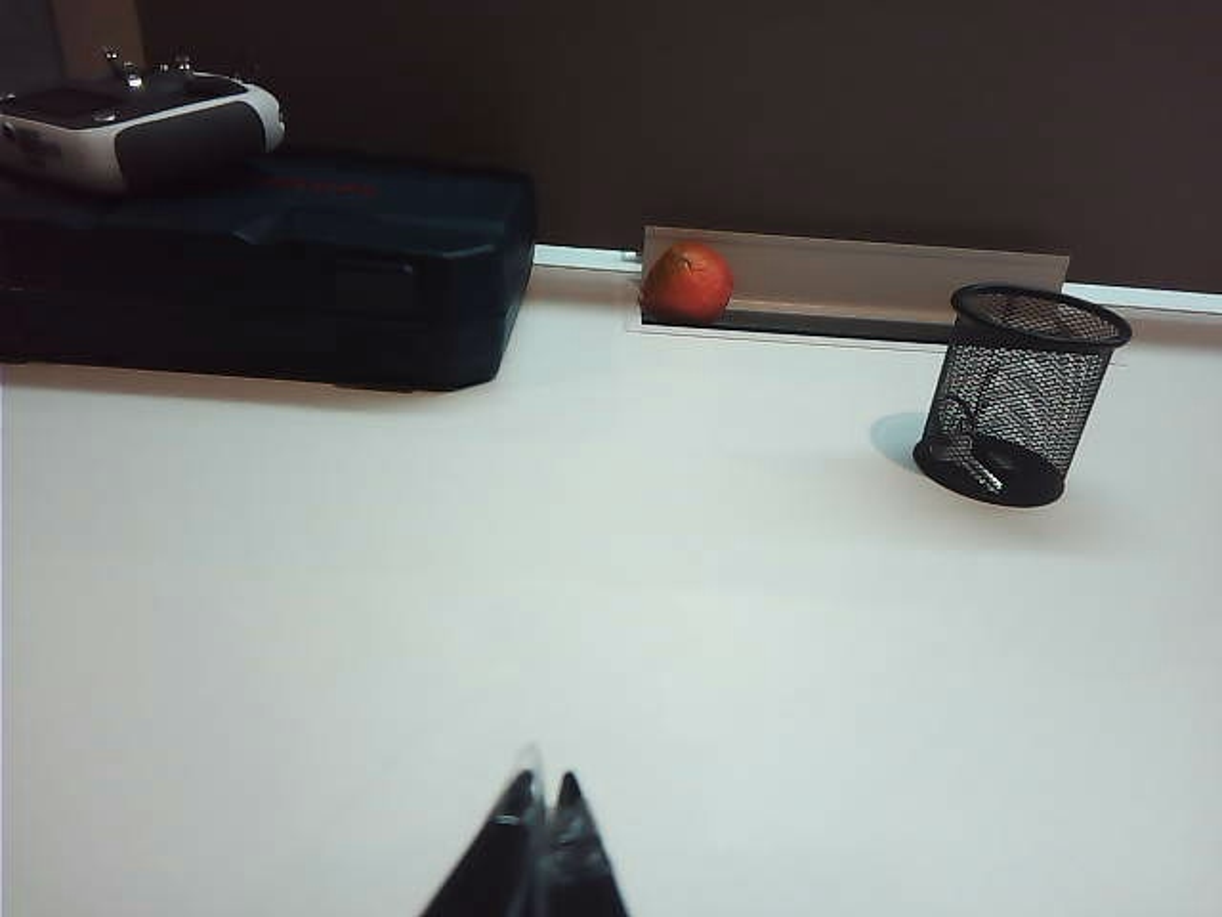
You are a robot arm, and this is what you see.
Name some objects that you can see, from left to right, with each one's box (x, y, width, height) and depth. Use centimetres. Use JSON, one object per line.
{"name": "black plastic case", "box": [0, 155, 535, 235], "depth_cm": 50.4}
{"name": "white remote controller", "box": [0, 52, 284, 143], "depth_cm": 51.4}
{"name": "orange-red round fruit", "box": [642, 241, 91, 82], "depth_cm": 68.0}
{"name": "black mesh pen holder", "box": [913, 285, 219, 221], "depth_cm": 44.8}

